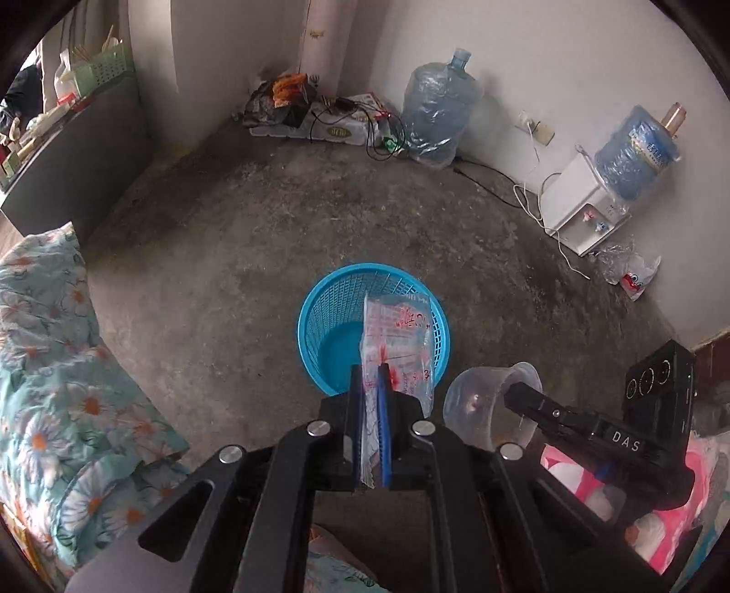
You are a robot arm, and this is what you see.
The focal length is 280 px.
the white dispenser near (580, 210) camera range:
0.837 m
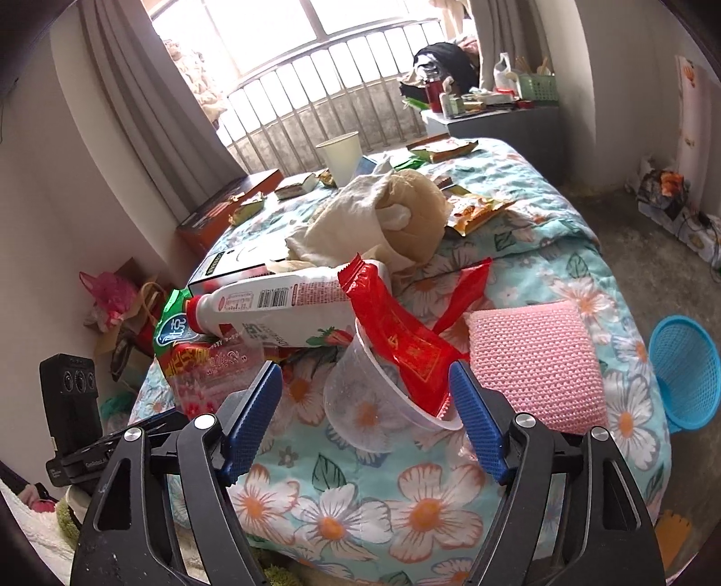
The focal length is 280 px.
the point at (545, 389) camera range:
0.120 m
